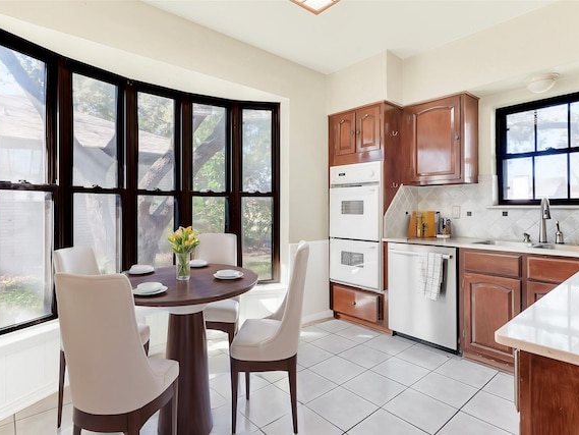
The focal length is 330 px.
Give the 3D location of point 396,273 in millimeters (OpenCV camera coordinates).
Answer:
(1037, 542, 3147)

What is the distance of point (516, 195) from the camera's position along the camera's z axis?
10.0 ft

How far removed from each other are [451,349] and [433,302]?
16.5 inches

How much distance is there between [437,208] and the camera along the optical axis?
11.6ft

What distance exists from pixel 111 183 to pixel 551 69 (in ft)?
12.0

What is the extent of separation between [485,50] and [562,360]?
9.56 feet

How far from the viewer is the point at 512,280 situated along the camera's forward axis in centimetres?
244

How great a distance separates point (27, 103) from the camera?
89.4 inches

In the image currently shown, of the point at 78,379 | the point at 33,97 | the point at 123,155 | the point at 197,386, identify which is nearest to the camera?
the point at 78,379

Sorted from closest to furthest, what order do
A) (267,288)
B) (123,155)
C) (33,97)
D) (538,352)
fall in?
(538,352) < (33,97) < (123,155) < (267,288)

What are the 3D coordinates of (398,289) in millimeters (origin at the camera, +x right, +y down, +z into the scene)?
(1052, 696, 3131)

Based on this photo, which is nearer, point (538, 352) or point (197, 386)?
point (538, 352)

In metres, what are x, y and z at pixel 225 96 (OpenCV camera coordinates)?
(-0.65, -1.23, 3.34)

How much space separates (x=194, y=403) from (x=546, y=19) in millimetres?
3622

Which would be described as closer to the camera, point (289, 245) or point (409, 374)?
point (409, 374)

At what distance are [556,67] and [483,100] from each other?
2.40 feet

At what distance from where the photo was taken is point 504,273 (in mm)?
2476

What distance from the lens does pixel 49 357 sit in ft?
7.47

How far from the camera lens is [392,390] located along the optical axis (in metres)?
2.23

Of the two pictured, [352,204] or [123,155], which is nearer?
[123,155]

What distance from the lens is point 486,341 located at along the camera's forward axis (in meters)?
2.55

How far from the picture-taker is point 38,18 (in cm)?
207

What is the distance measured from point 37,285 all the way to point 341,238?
2.69 m
